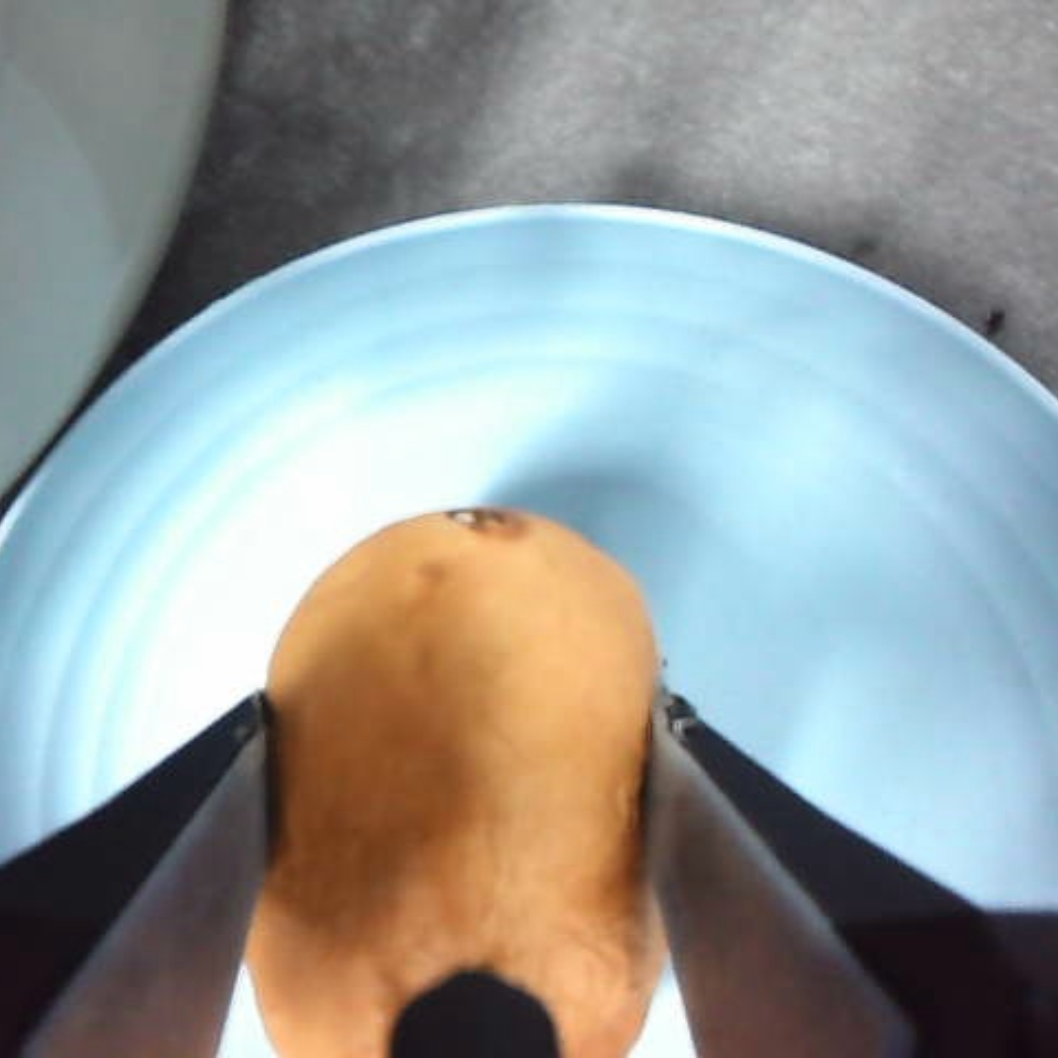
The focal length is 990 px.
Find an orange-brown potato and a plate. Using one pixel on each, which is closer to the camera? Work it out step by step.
Orange-brown potato: pixel (468, 666), depth: about 11.2 cm
Plate: pixel (884, 549), depth: about 16.1 cm
Depths: 11.2 < 16.1
Closer: orange-brown potato
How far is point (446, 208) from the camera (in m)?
0.174
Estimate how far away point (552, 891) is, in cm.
10.6
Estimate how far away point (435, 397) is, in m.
0.169
